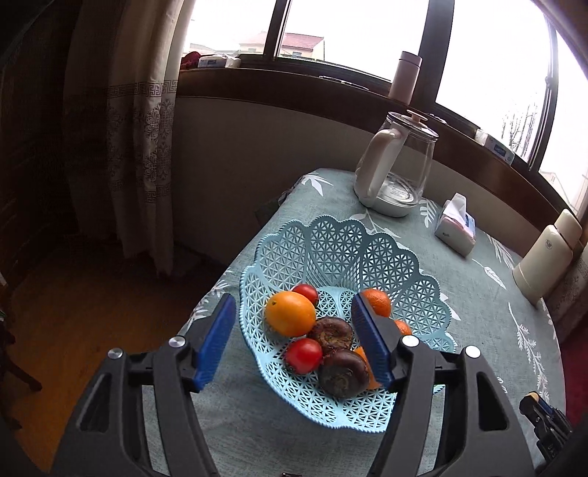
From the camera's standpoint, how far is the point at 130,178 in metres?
0.770

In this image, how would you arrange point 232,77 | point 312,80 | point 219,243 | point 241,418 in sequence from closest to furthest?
point 241,418, point 312,80, point 232,77, point 219,243

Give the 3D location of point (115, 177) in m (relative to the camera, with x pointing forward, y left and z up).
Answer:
(0.715, 0.748, 0.266)

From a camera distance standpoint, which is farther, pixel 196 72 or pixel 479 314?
pixel 196 72

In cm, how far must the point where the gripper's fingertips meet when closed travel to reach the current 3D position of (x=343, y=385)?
8.6

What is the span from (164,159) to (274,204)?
1.520ft

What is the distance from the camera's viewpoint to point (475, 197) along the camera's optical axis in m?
0.522

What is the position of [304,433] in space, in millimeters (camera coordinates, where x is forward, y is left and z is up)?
(129, -10, -152)

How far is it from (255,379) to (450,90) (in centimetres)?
91.3

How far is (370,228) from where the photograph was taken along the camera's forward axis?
1.169 feet

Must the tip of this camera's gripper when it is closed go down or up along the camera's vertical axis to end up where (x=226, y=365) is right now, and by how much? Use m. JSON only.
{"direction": "down", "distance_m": 0.068}

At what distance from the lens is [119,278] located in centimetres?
92.9

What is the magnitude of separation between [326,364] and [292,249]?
11.9cm

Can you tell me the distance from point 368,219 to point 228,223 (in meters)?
0.656

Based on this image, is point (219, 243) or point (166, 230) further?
point (219, 243)

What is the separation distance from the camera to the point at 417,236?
1.244ft

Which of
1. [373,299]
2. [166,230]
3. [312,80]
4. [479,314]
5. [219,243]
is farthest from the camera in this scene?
[219,243]

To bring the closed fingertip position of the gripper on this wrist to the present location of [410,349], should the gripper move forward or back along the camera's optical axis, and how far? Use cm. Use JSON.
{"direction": "back", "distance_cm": 6.3}

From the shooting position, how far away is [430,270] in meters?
0.311

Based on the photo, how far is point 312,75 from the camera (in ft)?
1.970

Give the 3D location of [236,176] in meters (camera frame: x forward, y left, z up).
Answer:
(0.768, 0.195, 0.227)

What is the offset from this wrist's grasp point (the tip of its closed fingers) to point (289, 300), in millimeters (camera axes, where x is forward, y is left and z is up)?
(42, 2, -12)

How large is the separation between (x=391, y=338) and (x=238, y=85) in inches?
30.10

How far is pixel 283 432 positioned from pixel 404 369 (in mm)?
129

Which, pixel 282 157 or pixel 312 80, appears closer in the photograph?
pixel 312 80

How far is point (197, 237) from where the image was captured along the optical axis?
1022 mm

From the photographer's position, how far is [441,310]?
0.200m
